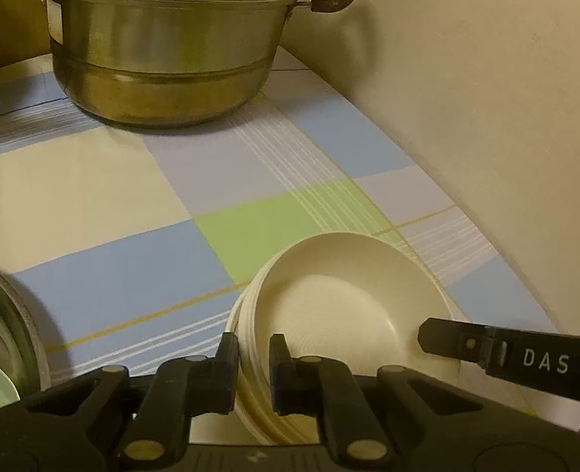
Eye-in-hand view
Range to the checked tablecloth at pixel x=103, y=192? 0.293 m.
Give me the depth of the spot at x=419, y=313. 0.205 m.
How far back from the lens is the spot at x=570, y=125? 0.294 m.
Next, the distance between the large steel steamer pot at pixel x=174, y=29 and the wall at pixel x=495, y=105. 0.332 m.
How do the large steel steamer pot at pixel x=174, y=29 and the wall at pixel x=495, y=105 compare, which is closer to the camera? The large steel steamer pot.
If I'm looking through this camera, how far away is the spot at x=334, y=420? 0.070 m.
Can you tell how far the spot at x=205, y=74 is from the camera? 0.312 m.
Distance of the spot at x=346, y=279 from the lens? 0.218 m.
